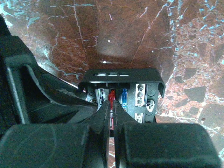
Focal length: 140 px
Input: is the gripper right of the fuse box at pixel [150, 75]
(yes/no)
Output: No.
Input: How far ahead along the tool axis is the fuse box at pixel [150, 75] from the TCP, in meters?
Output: Roughly 0.017 meters.
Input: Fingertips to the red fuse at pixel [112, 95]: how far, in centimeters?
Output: Roughly 0.9 centimeters.
